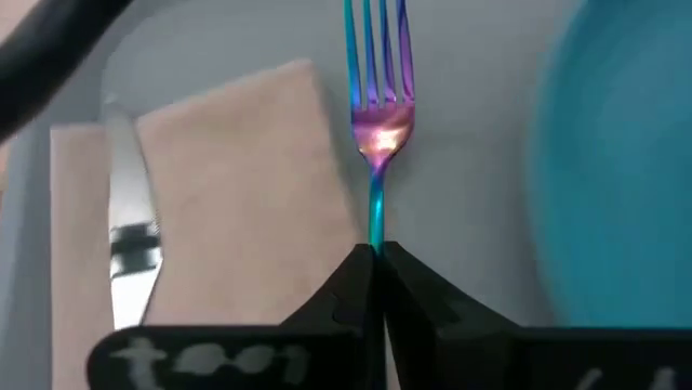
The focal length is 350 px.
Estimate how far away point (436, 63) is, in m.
0.154
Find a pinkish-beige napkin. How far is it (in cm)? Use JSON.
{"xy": [249, 195], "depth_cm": 14.2}
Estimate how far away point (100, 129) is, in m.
0.158
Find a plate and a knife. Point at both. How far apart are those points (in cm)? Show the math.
Plate: at (626, 163), depth: about 12.1 cm
Knife: at (132, 217), depth: about 14.0 cm
Difference across the image: about 18.5 cm
Depth difference = 14.0 - 12.1 = 1.9 cm
Total distance = sqrt(difference across the image^2 + depth difference^2) = sqrt(18.5^2 + 1.9^2) = 18.6 cm
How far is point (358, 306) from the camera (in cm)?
6.6
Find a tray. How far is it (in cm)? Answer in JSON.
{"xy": [465, 163], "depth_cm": 13.7}
